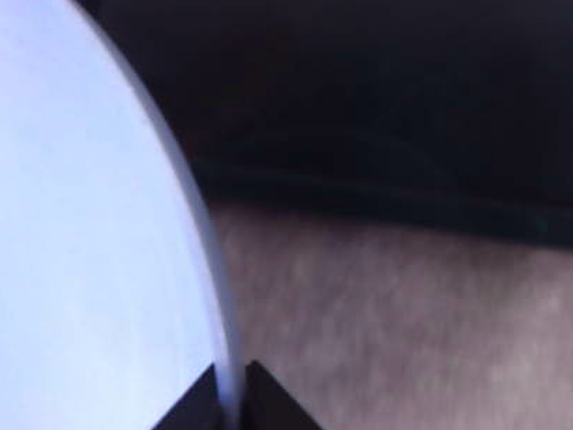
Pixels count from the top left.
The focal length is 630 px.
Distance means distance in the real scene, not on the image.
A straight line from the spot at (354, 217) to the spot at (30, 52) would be 11 cm long.
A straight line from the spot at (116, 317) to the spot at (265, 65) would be 11 cm long.
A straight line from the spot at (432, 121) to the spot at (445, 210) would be 3 cm long.
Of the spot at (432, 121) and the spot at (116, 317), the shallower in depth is the spot at (116, 317).
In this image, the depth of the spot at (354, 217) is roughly 20 cm.
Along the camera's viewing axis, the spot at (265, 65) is 23 cm out.
